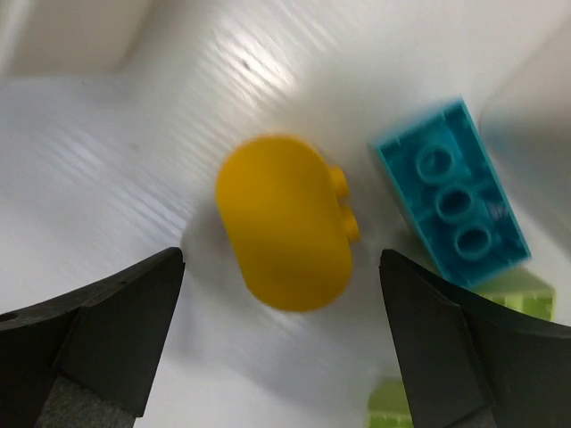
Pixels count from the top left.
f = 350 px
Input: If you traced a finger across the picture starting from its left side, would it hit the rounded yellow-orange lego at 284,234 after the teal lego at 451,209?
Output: no
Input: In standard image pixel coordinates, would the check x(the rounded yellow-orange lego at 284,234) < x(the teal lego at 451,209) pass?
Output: yes
